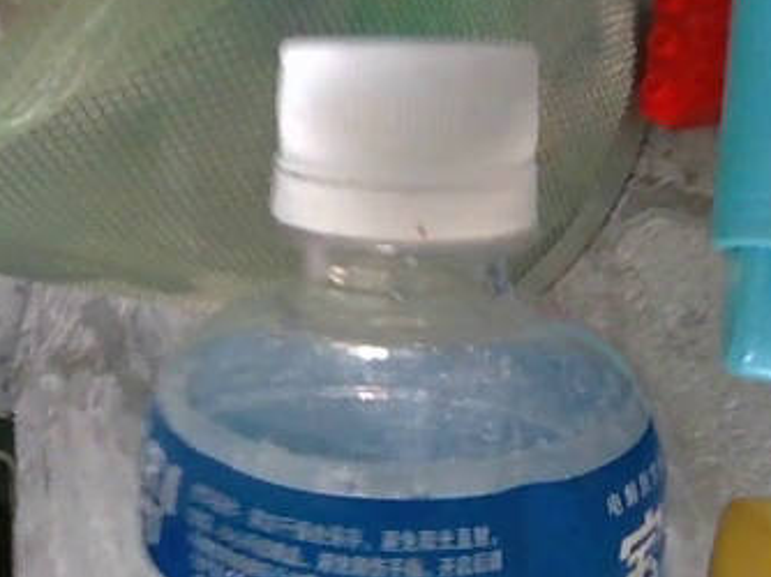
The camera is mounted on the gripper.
Q1. If someone denied that the blue-labelled bottle at 407,536 is farther from the camera than the red block at 684,47, would they be right or wrong?
A1. right

Q2. Suppose the photo is turned upside down. Does the blue-labelled bottle at 407,536 end up nearer the top than the red block at 684,47?
A2. yes

Q3. If the blue-labelled bottle at 407,536 were nudged slightly to the right in the image, would the gap between it and the red block at 684,47 in the photo shrink?
A3. yes

Q4. Split the photo with one vertical cut so the red block at 684,47 and the blue-labelled bottle at 407,536 land in different parts: is the blue-labelled bottle at 407,536 in the left or right part?
A4. left

Q5. If the gripper always grabs whichever remaining object is closest to the camera, would it grab the red block at 684,47 earlier than the blue-labelled bottle at 407,536?
A5. no

